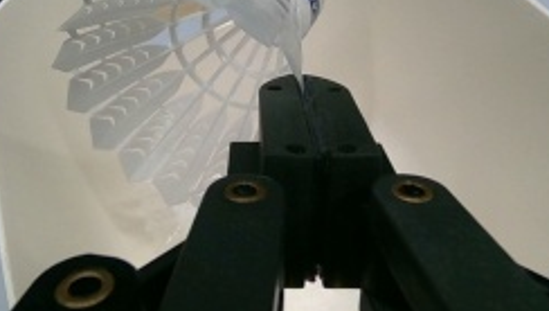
Q1. Say whether the white bin located at [487, 73] sits closer to the lens than pixel [493, 212] does. (Y/N)
A1. Y

Q2. Please determine how far apart pixel [61, 161] and the white bin located at [487, 73] are. Use cm.
A2. 18.6 centimetres

Q3. From the camera, how far is pixel [61, 161]? Use cm.
A3. 21.4 centimetres

Q4. From where this photo was taken, how far away is pixel [403, 116]? Use cm.
A4. 27.9 centimetres

Q5. How much is the distance from pixel [500, 37] to pixel [403, 116]? Use cm.
A5. 9.9 centimetres

Q6. Not the pixel distance, the real one: how far is pixel [437, 5] from pixel [493, 212]? Use cm.
A6. 10.3 centimetres

Q7. Relative to the camera, is pixel [541, 102] farther off than pixel [437, 5]? (Y/N)
A7. N

